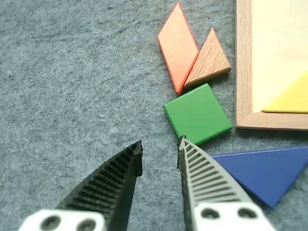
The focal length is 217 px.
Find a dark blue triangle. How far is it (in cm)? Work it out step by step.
Position in the image: (269, 168)
Endpoints: (259, 150), (264, 202)
Size in the image = √((264 - 259)² + (202 - 150)²) = 52 px
Physical size ≈ 3.0 cm
Distance from the camera = focal length × physical size / size in the image = 217 × 3.0 / 52 = 12.5 cm
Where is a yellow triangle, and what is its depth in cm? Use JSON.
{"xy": [291, 98], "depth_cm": 13.5}
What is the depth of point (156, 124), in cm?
16.1
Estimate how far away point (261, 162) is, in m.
0.13
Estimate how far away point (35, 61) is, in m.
0.20
